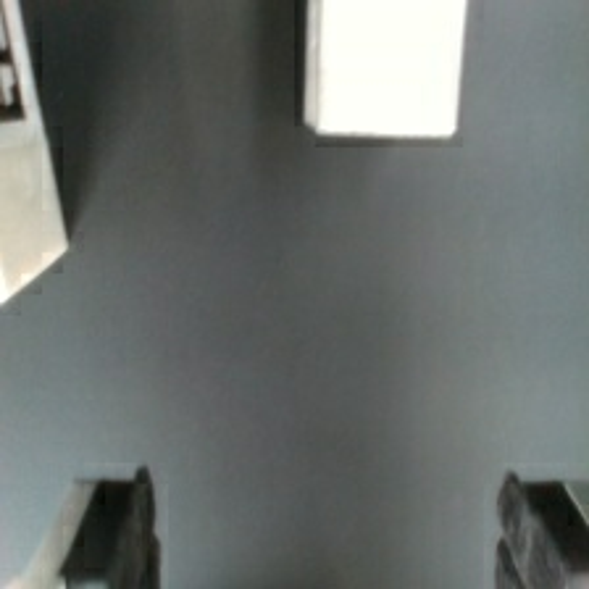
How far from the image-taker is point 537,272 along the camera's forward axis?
133 mm

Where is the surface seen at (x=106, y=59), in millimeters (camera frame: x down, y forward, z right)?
(-35, 111, -51)

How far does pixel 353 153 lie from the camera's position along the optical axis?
0.399 ft

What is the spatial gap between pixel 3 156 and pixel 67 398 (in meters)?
0.046

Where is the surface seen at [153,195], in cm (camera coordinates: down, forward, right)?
(-1.5, 11.8, -4.1)

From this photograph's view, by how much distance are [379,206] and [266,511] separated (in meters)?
0.066

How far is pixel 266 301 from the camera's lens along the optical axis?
0.413ft

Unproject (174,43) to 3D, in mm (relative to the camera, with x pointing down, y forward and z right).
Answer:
(-37, 112, -33)

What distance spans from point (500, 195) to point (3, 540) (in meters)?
0.165

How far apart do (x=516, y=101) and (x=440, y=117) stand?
0.153 feet

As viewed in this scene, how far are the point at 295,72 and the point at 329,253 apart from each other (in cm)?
3.1

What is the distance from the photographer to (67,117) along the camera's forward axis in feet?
0.368

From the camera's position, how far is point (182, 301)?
12.3 cm

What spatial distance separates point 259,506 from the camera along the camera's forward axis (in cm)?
13.5

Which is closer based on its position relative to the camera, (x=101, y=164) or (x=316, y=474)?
(x=101, y=164)

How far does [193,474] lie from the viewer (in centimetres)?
13.2

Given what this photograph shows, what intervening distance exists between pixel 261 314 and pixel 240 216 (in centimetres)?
1.8

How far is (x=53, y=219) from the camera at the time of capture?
114 millimetres

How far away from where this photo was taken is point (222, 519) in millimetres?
135
